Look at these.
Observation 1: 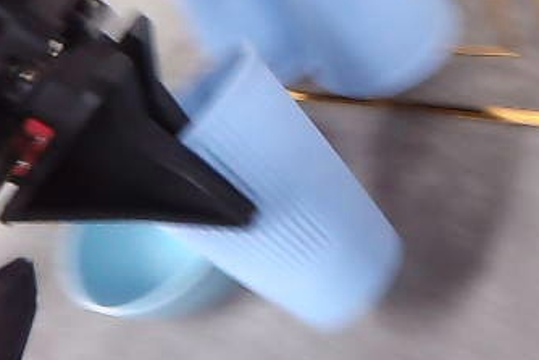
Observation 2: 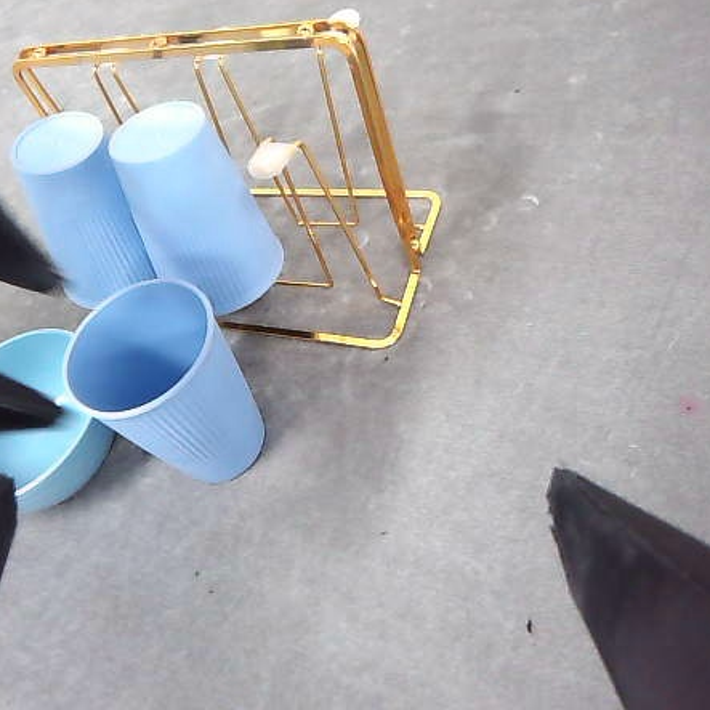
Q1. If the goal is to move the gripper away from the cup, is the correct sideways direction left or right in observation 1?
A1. left

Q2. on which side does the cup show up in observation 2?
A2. left

